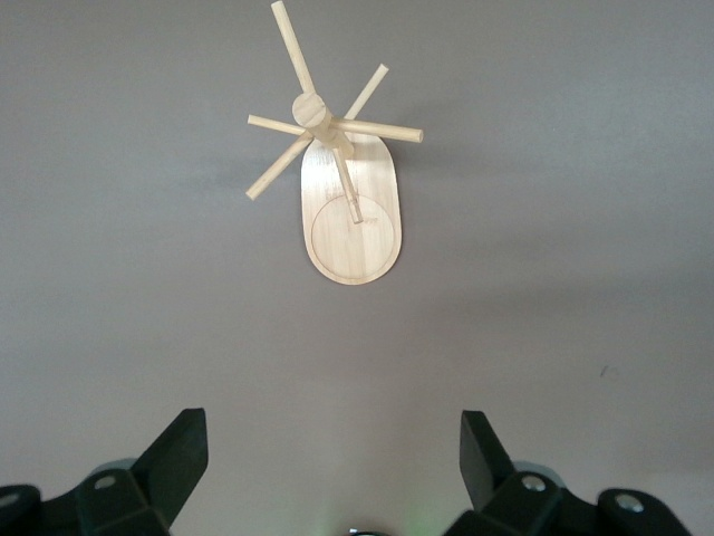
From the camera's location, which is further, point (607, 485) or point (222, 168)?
point (607, 485)

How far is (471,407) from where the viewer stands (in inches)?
25.81

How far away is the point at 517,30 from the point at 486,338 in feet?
1.39

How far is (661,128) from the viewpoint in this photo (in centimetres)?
57.9

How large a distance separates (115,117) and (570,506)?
69.4 centimetres

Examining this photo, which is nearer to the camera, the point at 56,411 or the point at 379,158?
the point at 379,158

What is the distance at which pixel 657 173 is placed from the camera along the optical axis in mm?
589

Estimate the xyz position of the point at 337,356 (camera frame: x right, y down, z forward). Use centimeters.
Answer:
(-3.5, 12.6, 65.0)

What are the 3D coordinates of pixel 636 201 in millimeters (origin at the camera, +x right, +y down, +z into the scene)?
(384, -99, 596)

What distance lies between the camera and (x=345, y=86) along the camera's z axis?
586 mm

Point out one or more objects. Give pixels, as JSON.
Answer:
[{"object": "rack", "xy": [335, 168]}]

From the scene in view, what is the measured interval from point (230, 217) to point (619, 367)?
0.61 metres

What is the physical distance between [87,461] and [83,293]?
28.2 centimetres

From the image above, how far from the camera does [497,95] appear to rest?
58.1 centimetres

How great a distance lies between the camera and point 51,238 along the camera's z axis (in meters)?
0.64

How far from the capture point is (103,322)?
0.66 m

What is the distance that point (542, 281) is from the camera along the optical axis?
620mm

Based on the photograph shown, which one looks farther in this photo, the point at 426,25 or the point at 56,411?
the point at 56,411
